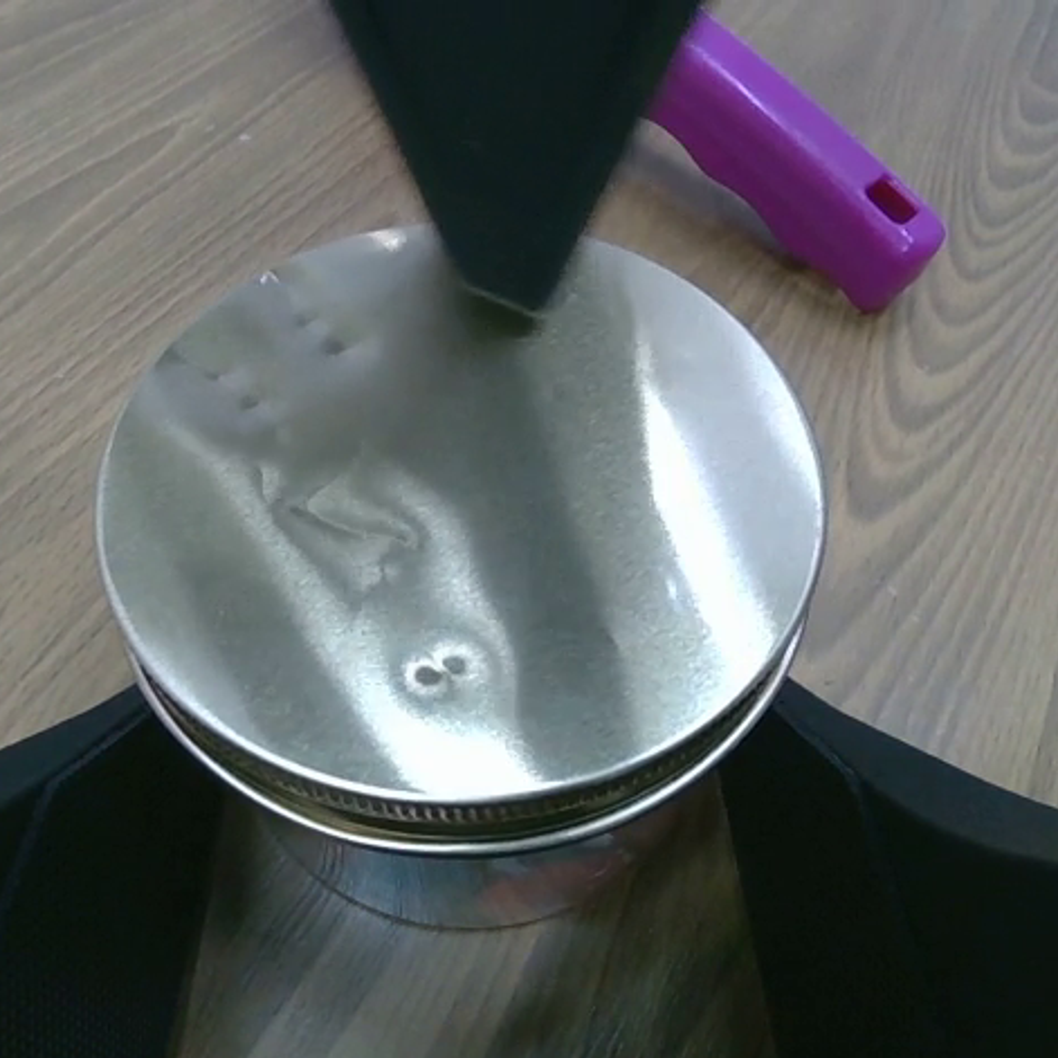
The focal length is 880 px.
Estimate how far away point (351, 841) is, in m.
0.088
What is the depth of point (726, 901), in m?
0.139
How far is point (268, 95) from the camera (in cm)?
25.5
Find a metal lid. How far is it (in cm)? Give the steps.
Location: (457, 573)
Endpoints: (99, 536), (823, 536)
Size in pixels = 823 - 99 = 724 px
True size: about 7.7 cm
Depth = focal length * true size / size in pixels = 880 * 7.7 / 724 = 9.4 cm
